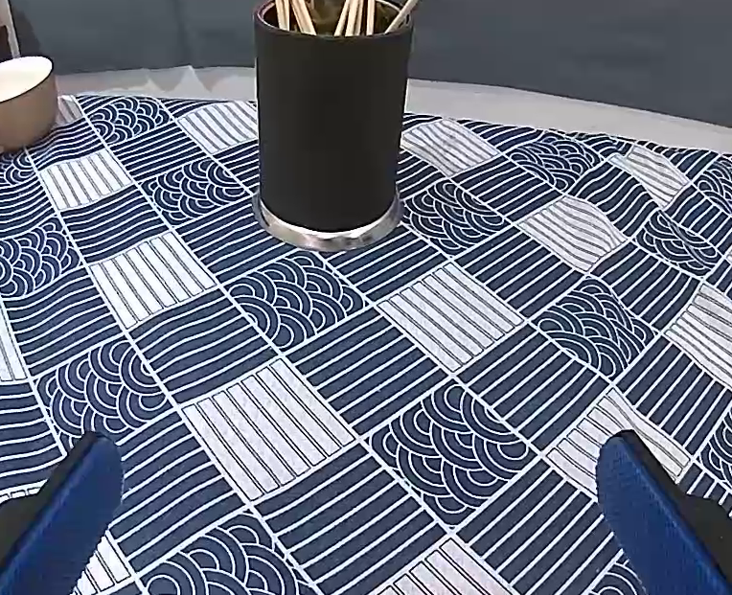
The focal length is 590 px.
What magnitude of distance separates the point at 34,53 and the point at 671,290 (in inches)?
29.33

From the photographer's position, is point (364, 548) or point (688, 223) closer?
point (364, 548)

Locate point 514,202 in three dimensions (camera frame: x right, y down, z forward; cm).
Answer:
(12.8, -8.1, 48.9)

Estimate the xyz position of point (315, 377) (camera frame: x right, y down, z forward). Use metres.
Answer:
(-0.031, 0.049, 0.357)

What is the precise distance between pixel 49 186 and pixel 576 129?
1.839ft

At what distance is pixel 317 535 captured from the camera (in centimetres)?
28.8

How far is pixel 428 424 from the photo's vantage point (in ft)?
1.11

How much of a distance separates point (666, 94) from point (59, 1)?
71.8 centimetres

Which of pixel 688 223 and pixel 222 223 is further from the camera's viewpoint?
pixel 688 223

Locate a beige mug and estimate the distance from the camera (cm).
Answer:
[10,115], 46.4 cm

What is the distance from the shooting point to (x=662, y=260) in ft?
1.48

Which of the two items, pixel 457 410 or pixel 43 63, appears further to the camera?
pixel 43 63

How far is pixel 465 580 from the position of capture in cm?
27.5

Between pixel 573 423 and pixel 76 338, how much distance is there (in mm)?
326

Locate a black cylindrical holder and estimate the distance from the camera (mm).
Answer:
(331, 127), 370 mm

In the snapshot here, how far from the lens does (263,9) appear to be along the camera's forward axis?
0.36 meters

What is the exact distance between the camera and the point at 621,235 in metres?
0.47

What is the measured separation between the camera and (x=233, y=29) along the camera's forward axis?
58.4 centimetres

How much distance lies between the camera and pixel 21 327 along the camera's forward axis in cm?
36.2
